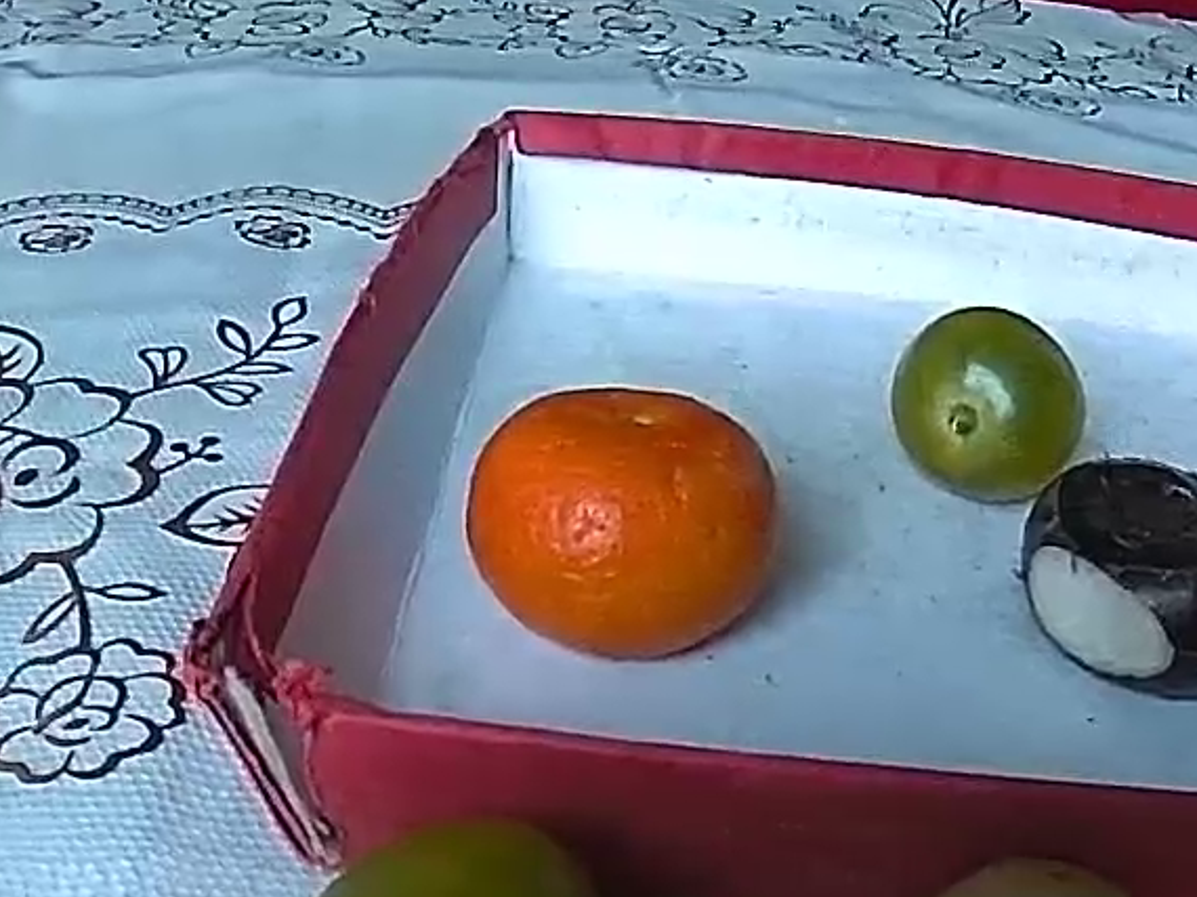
Query: Test: the orange at (618, 519) width greater than 2 cm?
Result: yep
Query: How much distance lies between the dark-skinned root chunk at (1153, 576) and the orange at (618, 519), point to point? Reply in plain English.
Result: About 7.8 cm.
Query: What is the distance between the camera and the orange at (618, 519)? Reply in plain English.
Result: 21.0 cm from the camera.
